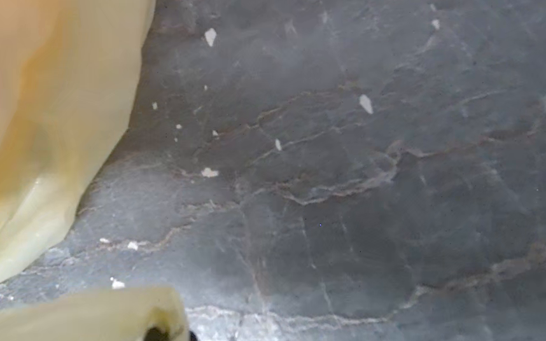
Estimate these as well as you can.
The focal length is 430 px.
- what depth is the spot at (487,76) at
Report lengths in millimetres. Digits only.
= 155
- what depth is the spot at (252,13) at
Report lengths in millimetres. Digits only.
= 154
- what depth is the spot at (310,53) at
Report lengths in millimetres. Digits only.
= 155
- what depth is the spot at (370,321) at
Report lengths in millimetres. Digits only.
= 163
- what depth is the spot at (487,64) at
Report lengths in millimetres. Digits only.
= 155
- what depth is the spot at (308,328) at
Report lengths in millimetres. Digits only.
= 163
